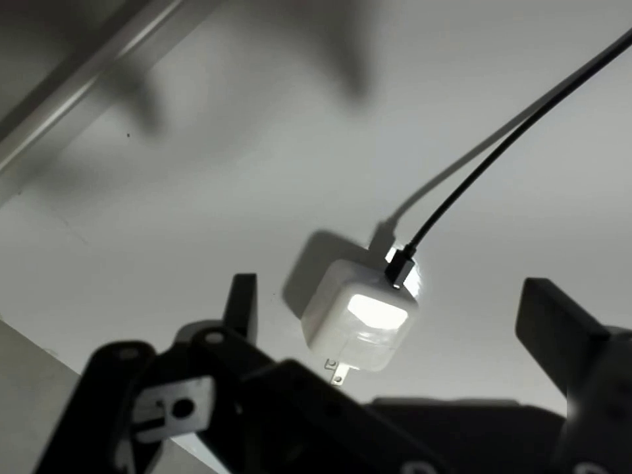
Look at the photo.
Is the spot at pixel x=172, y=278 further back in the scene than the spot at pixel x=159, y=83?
yes
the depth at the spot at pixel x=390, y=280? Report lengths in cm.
That's 24.4 cm.
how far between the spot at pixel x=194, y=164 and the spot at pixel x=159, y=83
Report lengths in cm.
Looks like 3.7 cm.
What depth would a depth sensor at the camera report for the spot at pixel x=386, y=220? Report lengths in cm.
Roughly 24.8 cm from the viewpoint.
